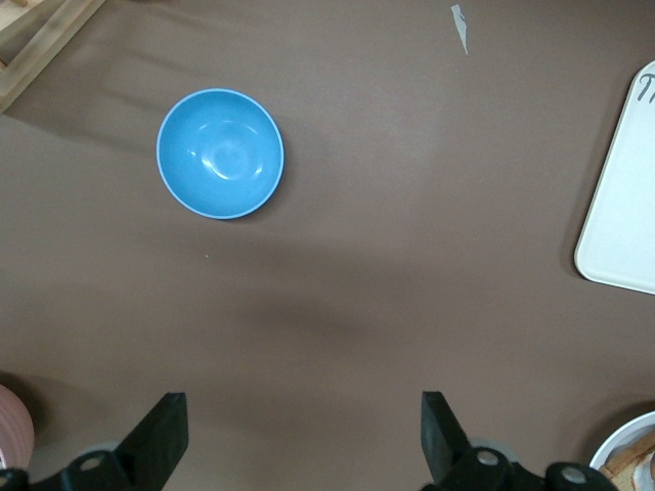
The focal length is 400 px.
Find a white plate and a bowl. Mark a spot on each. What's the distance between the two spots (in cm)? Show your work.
White plate: at (615, 253), depth ≈ 48.3 cm
Bowl: at (219, 140), depth ≈ 44.6 cm
Difference across the image ≈ 49.2 cm
Depth difference = 48.3 - 44.6 = 3.7 cm
Straight-line distance = sqrt(difference across the image^2 + depth difference^2) = sqrt(49.2^2 + 3.7^2) = 49.3 cm
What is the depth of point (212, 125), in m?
0.437
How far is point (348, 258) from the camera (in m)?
0.487
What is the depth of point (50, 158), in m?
0.464
